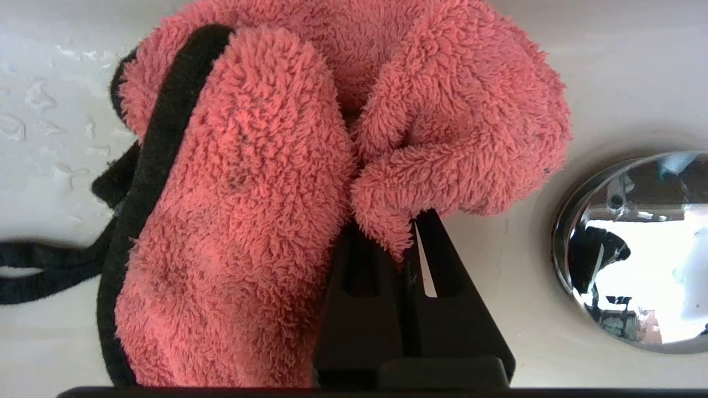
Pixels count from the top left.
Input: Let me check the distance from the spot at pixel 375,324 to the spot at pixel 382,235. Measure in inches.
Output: approx 1.1 in
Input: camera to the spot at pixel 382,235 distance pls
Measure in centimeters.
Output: Estimated at 9.9 cm.
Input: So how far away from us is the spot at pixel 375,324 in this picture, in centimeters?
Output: Depth: 7.5 cm.
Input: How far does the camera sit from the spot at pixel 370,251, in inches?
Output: I'd estimate 3.9 in.
